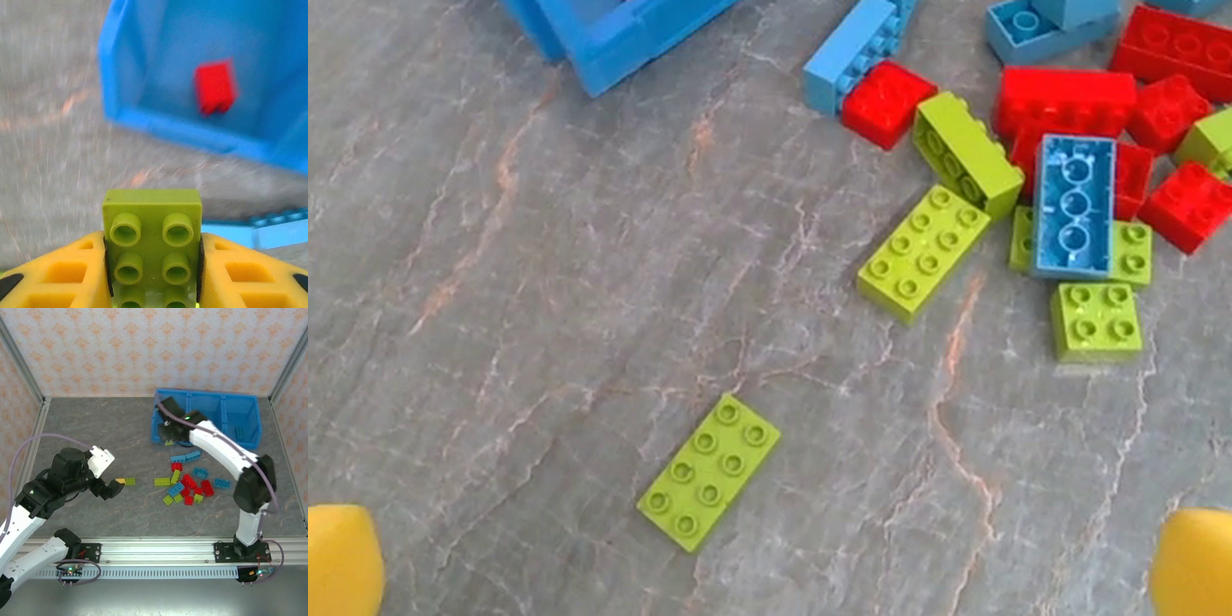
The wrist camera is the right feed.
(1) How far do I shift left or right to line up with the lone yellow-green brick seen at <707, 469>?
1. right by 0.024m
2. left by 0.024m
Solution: 2
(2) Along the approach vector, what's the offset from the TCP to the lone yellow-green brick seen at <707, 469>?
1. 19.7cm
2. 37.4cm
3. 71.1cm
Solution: 1
